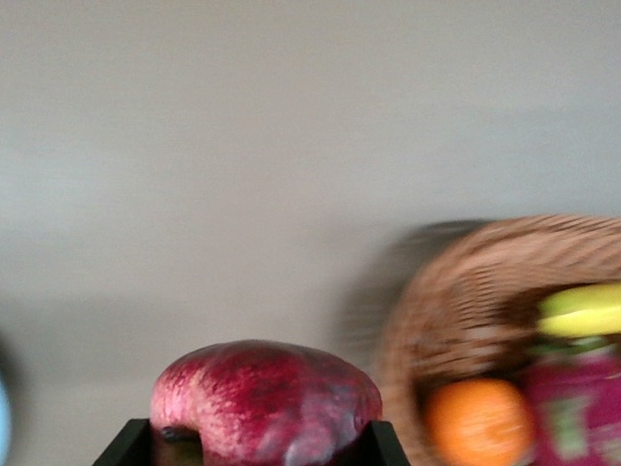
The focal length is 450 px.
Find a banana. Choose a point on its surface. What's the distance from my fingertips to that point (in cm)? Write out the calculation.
Where the fingertips would meet: pixel (259, 453), depth ≈ 16.4 cm
Banana: pixel (616, 307), depth ≈ 35.0 cm
Ahead = object depth - fingertip depth = 35.0 - 16.4 = 18.6 cm
Right of the fingertips ≈ 27.0 cm
Down from the fingertips ≈ -4.3 cm
Total distance = √(ahead² + right² + down²) = √(18.6² + 27.0² + (-4.3)²) = 33.1 cm
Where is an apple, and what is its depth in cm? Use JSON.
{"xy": [258, 422], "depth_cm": 12.3}
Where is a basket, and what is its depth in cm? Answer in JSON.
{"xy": [462, 321], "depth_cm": 36.6}
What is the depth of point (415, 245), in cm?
37.9
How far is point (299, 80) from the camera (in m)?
0.352
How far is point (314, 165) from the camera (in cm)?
36.3
